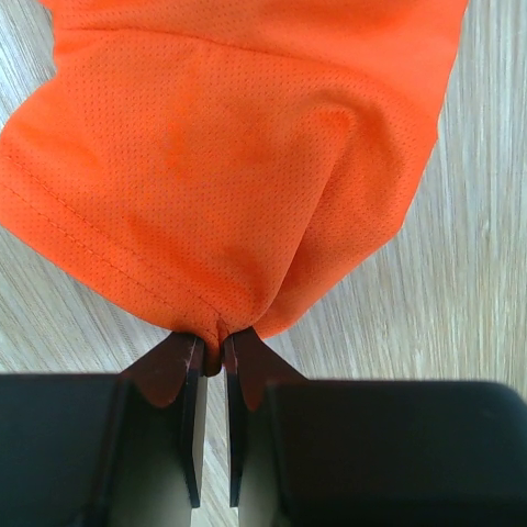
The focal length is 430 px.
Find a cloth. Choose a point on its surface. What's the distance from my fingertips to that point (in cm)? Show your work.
Where the fingertips would meet: pixel (214, 315), depth ≈ 14.9 cm
Cloth: pixel (216, 154), depth ≈ 11.6 cm
Forward = object depth - fingertip depth = 11.6 - 14.9 = -3.3 cm
Right of the fingertips ≈ 0.1 cm
Down from the fingertips ≈ -4.7 cm
Total distance = √(forward² + right² + down²) = √((-3.3)² + 0.1² + (-4.7)²) = 5.7 cm
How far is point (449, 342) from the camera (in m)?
0.213
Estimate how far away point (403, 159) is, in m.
0.123
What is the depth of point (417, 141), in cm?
12.3
